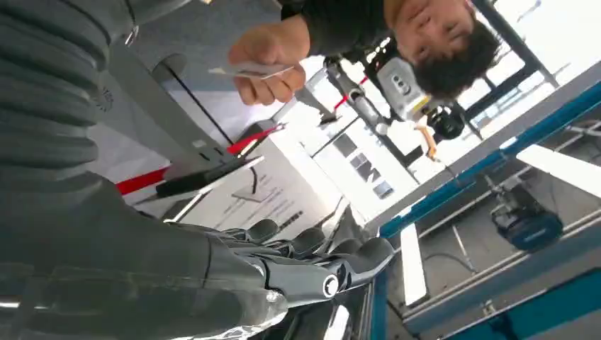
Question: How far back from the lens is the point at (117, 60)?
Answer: about 120.3 cm

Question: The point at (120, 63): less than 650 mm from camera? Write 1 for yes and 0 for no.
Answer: 0

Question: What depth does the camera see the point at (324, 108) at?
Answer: about 365.9 cm

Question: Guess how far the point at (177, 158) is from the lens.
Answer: about 111.2 cm

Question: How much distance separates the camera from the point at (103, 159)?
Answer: about 264.8 cm

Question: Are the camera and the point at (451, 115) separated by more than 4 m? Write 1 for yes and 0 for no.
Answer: 0

